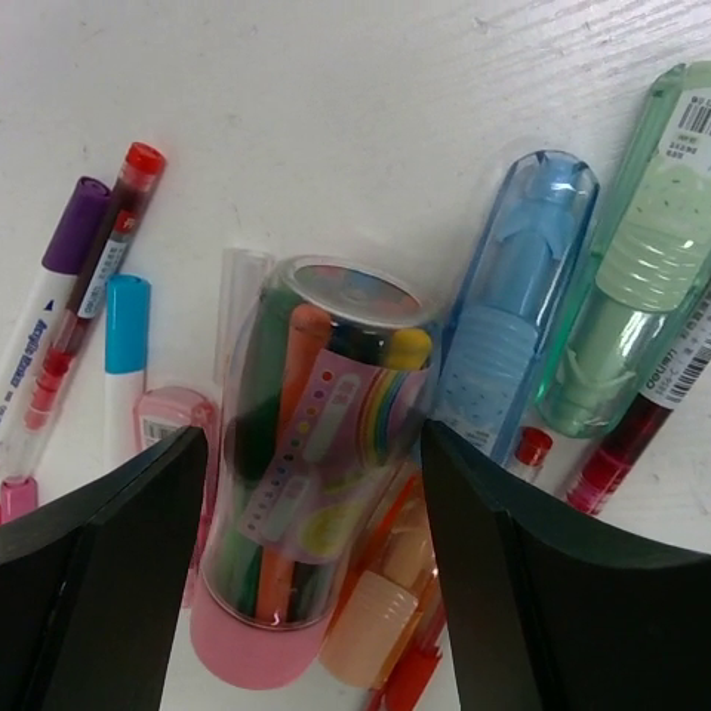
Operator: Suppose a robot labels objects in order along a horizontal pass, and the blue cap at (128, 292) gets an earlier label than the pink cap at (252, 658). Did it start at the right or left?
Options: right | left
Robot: left
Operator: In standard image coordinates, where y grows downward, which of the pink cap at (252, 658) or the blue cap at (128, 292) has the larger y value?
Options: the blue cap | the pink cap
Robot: the pink cap
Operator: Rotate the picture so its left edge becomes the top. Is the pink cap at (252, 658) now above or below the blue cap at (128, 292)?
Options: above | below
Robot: below
